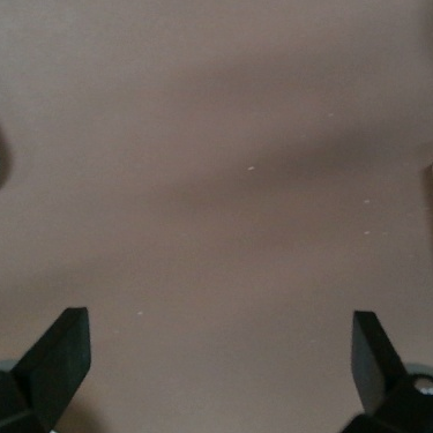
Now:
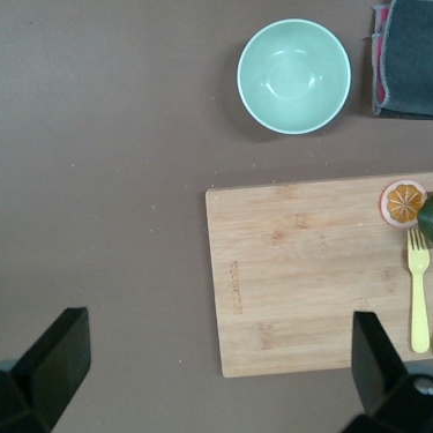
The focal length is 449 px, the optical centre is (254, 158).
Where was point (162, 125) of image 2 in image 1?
[368, 85]
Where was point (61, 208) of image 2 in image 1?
[241, 230]
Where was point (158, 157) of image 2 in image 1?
[367, 132]
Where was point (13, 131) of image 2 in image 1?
[154, 136]
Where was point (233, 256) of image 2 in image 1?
out of view
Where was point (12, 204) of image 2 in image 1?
[170, 241]
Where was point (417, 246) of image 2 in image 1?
out of view
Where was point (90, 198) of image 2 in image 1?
[279, 207]
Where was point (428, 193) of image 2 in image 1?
out of view
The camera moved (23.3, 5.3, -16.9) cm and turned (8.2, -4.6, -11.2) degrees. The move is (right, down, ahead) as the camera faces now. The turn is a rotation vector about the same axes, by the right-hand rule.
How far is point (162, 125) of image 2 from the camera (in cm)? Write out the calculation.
Same point in image 1: (368, 85)
Lens distortion: small
Without the rotation = (368, 85) rotated by (-8.2, 4.6, 11.2) degrees = (412, 176)
Disparity in x = 412 - 162 = 250 px
Pixels from centre = 412 - 254 = 158 px
Depth = (focal length * move right - pixels from centre * move ahead) / disparity = (449 * 23.3 - 158 * (-16.9)) / 250 = (10461.7 - (-2670.2)) / 250 = 13131.9 / 250 = 52.5 cm
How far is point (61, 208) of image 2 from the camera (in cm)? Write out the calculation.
Same point in image 1: (241, 230)
Lens distortion: small
Without the rotation = (241, 230) rotated by (-8.2, 4.6, 11.2) degrees = (256, 297)
Disparity in x = 256 - 61 = 195 px
Pixels from centre = 256 - 254 = 2 px
Depth = (focal length * move right - pixels from centre * move ahead) / disparity = (449 * 23.3 - 2 * (-16.9)) / 195 = (10461.7 - (-33.8)) / 195 = 10495.5 / 195 = 53.8 cm
